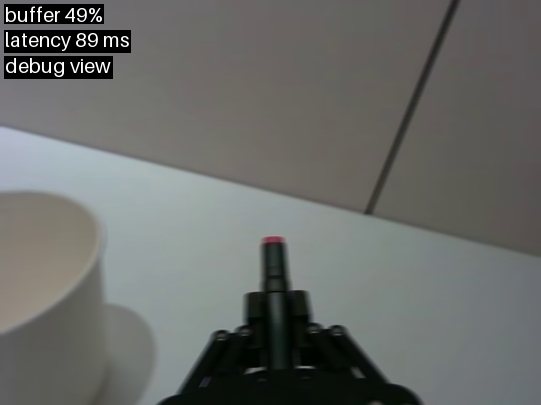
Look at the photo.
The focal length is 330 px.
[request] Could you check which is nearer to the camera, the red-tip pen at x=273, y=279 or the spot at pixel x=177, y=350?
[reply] The red-tip pen at x=273, y=279 is closer.
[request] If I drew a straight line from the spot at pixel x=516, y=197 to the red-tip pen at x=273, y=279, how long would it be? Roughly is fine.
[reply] Around 31 centimetres.
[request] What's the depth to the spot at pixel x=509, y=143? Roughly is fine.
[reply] Maybe 31 centimetres.
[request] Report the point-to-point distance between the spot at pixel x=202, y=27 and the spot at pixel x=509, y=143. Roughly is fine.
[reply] Straight line: 31 centimetres.
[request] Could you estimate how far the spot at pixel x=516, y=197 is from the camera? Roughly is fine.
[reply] I'd estimate 34 centimetres.
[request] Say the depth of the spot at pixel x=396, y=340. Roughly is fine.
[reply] 29 centimetres from the camera.
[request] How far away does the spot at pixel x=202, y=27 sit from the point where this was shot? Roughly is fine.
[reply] 31 centimetres from the camera.
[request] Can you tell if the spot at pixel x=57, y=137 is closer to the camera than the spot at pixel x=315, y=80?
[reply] no
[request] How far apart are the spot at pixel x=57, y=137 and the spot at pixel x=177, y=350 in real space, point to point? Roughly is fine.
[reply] Roughly 35 centimetres.
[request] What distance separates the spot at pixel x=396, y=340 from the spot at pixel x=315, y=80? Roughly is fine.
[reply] Roughly 25 centimetres.
